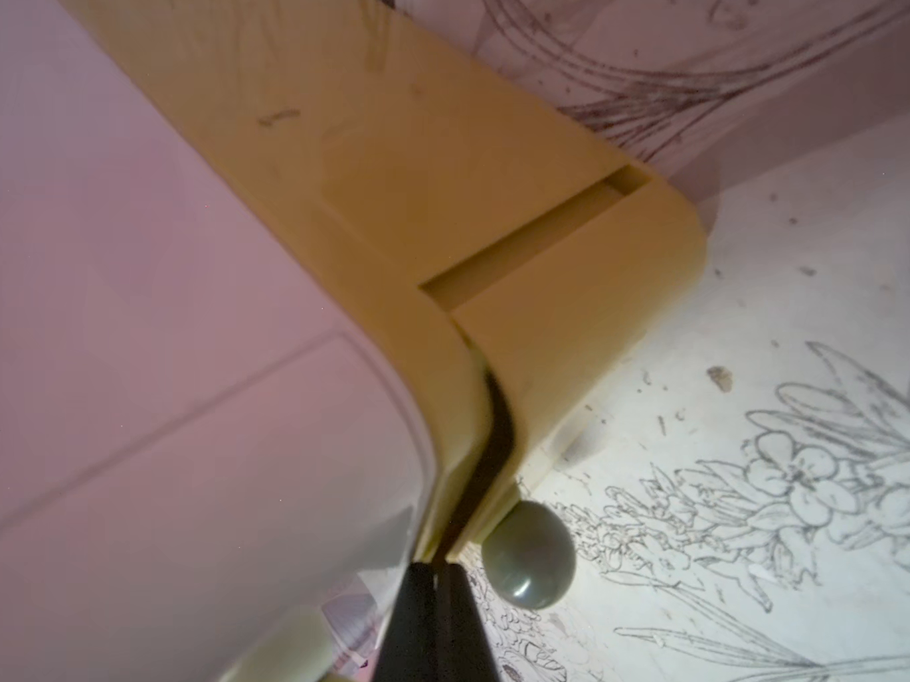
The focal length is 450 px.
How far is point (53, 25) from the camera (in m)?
0.092
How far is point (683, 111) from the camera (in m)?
0.087
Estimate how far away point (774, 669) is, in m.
0.135
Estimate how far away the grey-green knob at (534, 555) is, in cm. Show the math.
Actual span ≈ 2.8 cm
Opposite edges: (497, 593), (564, 526)
Apparent span = sqrt((564 - 497)^2 + (593 - 526)^2) = 95 px
Depth = focal length * actual span / apparent span = 450 * 2.8 / 95 = 13.3 cm
